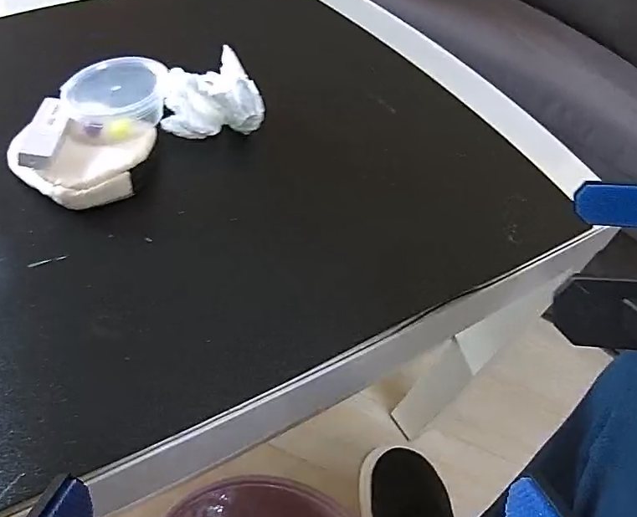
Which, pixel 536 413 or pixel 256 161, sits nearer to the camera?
pixel 256 161

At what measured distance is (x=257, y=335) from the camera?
21.6cm

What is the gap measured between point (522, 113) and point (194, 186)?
1.145 feet

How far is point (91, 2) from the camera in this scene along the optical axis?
0.429 m

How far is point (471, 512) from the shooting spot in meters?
0.630

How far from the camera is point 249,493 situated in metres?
0.423

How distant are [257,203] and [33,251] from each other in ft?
0.388

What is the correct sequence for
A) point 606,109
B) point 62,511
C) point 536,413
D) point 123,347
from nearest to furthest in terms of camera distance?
point 62,511
point 123,347
point 606,109
point 536,413

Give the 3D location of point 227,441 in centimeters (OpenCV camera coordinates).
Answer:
(-3.7, 7.3, 19.6)

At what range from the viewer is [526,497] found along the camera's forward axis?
0.095m

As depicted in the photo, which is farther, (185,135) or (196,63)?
(196,63)

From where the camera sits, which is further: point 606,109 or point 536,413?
point 536,413

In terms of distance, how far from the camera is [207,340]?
20.8 centimetres

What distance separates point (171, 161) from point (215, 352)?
0.128 meters

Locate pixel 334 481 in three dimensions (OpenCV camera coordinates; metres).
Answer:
(0.023, 0.290, 0.629)

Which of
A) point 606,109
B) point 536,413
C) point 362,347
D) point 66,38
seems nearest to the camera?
point 362,347

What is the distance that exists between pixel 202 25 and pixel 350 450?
0.550 m

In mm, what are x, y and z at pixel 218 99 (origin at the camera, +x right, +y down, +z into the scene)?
(-54, -90, 275)

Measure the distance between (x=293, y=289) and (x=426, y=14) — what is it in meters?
0.568

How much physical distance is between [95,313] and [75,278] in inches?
0.87

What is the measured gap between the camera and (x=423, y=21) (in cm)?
64.4

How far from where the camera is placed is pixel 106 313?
0.204 metres

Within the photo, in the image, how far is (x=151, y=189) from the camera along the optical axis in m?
0.262
